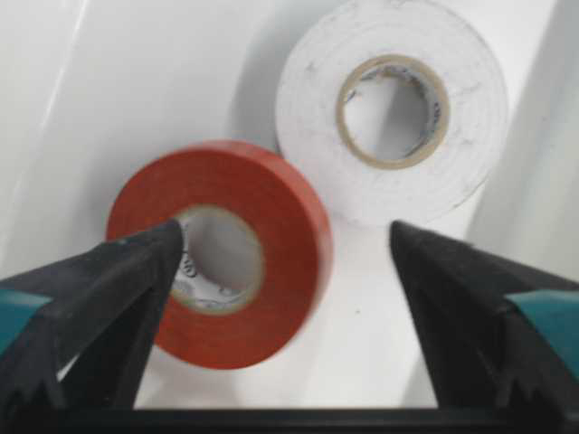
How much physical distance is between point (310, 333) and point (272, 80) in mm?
95

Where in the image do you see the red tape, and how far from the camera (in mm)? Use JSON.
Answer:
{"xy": [222, 254], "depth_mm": 215}

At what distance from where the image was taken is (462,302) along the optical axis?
114 mm

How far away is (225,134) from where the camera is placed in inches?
8.43

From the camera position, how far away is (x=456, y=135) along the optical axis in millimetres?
191

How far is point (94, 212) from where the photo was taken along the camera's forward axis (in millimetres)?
217

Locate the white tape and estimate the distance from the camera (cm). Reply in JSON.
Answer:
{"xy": [393, 108], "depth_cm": 20.1}

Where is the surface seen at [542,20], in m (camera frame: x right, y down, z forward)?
(0.095, -0.070, 0.209)

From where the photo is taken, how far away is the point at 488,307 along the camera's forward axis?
102 mm

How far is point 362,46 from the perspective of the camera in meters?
0.191

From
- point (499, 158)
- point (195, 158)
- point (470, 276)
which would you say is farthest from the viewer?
point (499, 158)

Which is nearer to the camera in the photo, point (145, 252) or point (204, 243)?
point (145, 252)

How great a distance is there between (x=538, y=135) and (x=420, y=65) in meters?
0.056

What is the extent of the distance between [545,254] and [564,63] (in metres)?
0.070

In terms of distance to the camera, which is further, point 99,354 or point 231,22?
point 231,22

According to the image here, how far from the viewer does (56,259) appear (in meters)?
0.218

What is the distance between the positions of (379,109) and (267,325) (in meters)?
0.084

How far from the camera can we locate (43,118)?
21.5cm

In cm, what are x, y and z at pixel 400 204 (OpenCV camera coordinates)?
(4.0, -0.2, 19.2)
